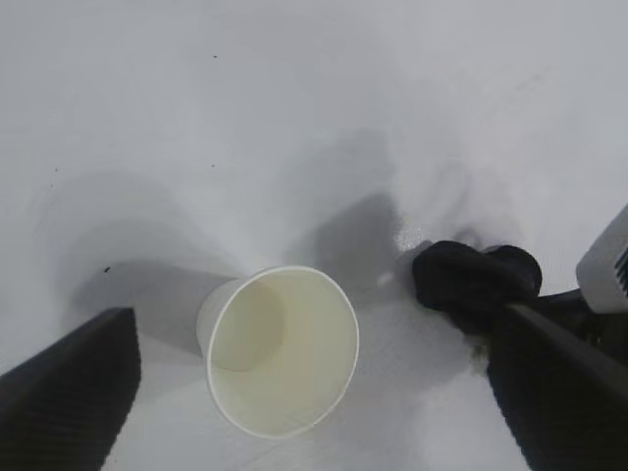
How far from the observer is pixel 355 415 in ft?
1.04

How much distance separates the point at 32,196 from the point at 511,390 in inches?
9.11

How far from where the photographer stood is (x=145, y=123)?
0.890 feet

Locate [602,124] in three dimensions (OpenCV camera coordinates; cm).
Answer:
(23.5, -8.2, 42.5)

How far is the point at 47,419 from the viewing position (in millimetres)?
85

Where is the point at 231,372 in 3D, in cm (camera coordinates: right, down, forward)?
(-4.9, 8.3, 28.1)

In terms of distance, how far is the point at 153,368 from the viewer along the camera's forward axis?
0.876 feet

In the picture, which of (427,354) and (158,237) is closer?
(158,237)

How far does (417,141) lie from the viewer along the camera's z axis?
1.133ft

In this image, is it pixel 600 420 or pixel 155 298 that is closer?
pixel 600 420

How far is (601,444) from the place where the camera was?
0.08m

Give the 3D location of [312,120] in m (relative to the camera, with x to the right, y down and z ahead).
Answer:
(-0.005, -0.063, 0.313)

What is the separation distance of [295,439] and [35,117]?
0.22 meters

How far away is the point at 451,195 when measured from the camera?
0.36 m

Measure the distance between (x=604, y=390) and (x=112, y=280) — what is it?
0.770 ft

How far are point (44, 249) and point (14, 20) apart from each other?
4.42 inches

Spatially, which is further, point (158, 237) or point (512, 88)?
point (512, 88)

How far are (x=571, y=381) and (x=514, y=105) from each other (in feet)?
1.09

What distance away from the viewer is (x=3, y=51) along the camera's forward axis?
0.24m

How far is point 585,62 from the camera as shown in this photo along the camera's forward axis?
0.42 metres

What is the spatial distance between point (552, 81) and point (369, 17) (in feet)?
0.55

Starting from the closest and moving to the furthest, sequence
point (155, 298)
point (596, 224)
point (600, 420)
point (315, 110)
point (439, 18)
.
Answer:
point (600, 420) → point (155, 298) → point (315, 110) → point (439, 18) → point (596, 224)

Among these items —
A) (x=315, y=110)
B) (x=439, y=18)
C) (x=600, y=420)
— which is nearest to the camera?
(x=600, y=420)
